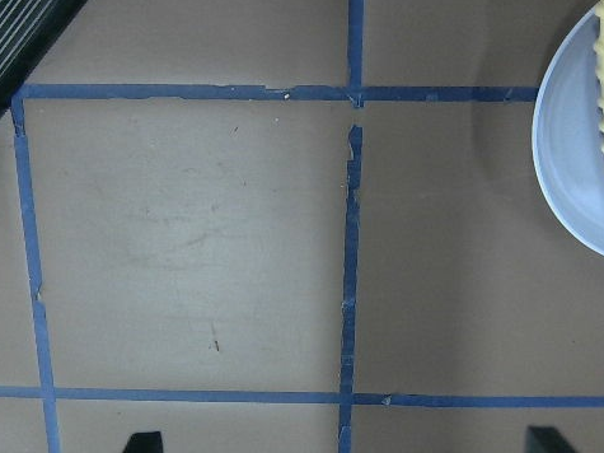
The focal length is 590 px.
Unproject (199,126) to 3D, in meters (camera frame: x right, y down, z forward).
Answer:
(-0.073, -0.070, 0.416)

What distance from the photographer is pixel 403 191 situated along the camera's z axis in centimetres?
42.7

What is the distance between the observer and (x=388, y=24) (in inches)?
15.64

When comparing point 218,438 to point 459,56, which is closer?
point 459,56

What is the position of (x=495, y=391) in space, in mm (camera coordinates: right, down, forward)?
(153, 130, 467)

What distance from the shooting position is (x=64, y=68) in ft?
1.329

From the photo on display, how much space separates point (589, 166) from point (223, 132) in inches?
10.15

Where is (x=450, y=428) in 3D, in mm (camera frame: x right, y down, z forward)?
(120, 163, 476)

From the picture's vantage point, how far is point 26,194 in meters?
0.429

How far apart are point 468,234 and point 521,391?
0.453ft

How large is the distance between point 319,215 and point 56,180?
19.3 cm

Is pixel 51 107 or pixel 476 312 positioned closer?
pixel 51 107

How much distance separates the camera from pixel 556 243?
43.6cm

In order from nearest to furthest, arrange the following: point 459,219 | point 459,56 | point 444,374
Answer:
1. point 459,56
2. point 459,219
3. point 444,374

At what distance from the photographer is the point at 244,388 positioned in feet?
1.540

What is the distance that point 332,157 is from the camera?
1.380ft

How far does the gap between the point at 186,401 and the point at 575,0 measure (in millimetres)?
407

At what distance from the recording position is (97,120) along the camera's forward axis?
1.361ft

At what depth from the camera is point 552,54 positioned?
0.402m

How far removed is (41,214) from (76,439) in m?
0.192

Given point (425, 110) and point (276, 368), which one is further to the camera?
point (276, 368)

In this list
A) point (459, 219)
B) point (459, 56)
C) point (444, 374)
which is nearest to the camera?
point (459, 56)

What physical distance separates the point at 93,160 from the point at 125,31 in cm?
9.3
